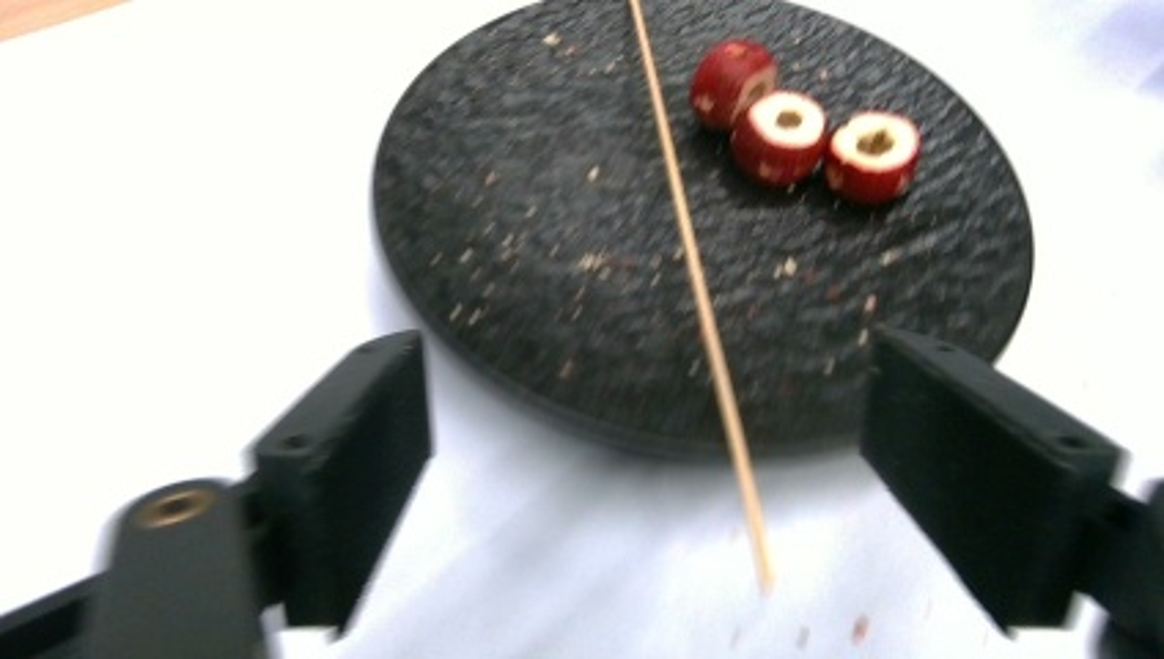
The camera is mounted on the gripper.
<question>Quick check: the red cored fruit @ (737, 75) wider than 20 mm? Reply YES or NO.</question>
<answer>YES</answer>
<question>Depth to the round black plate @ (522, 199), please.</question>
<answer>The depth of the round black plate @ (522, 199) is 19.5 cm.</answer>
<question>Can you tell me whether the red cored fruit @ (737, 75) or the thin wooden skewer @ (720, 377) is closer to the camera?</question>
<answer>Measured from the camera, the closer of the red cored fruit @ (737, 75) and the thin wooden skewer @ (720, 377) is the thin wooden skewer.</answer>
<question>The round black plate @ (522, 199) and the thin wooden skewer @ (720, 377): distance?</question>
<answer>Measured in 3D, the distance from the round black plate @ (522, 199) to the thin wooden skewer @ (720, 377) is 8.7 cm.</answer>
